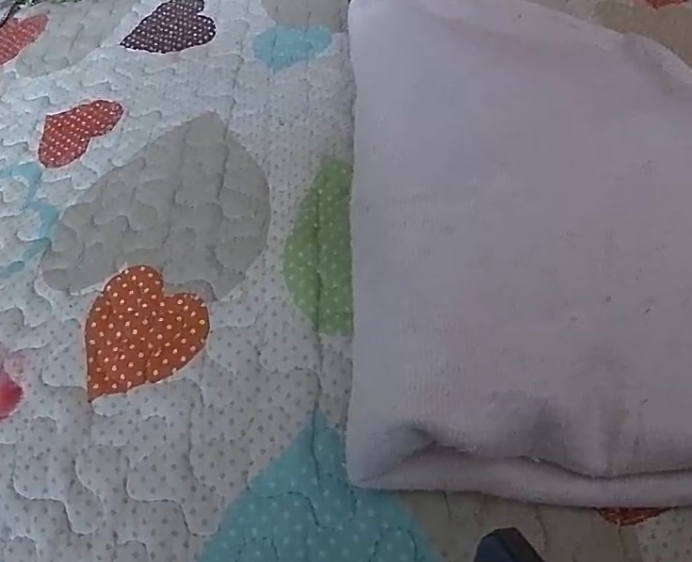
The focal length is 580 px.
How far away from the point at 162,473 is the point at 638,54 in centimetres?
31.5

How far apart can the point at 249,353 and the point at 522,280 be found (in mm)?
100

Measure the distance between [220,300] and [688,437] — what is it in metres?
0.177

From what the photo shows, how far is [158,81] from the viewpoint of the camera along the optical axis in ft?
1.108

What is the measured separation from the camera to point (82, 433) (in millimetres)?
187

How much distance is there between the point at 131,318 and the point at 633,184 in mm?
208

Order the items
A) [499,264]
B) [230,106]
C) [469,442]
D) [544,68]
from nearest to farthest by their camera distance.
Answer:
[469,442]
[499,264]
[544,68]
[230,106]

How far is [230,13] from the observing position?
0.378 m

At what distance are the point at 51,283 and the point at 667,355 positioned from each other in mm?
248

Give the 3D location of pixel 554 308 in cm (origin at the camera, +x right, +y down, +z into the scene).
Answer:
(6.3, 0.7, 16.7)

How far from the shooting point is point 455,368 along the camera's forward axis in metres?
0.153

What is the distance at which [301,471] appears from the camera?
6.98 inches

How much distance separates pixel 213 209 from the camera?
257 mm

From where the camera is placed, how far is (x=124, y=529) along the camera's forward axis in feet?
0.542

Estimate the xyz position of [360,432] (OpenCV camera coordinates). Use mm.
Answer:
(5, 42, 159)

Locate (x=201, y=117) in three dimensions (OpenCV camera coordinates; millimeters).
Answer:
(-76, -92, 305)

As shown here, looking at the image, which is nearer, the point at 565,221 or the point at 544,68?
the point at 565,221

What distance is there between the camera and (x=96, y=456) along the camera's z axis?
18.2 centimetres

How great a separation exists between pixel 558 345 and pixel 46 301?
0.204m

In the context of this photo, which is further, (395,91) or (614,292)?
(395,91)

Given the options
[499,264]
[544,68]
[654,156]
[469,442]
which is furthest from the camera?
[544,68]

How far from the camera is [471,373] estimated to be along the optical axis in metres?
0.152
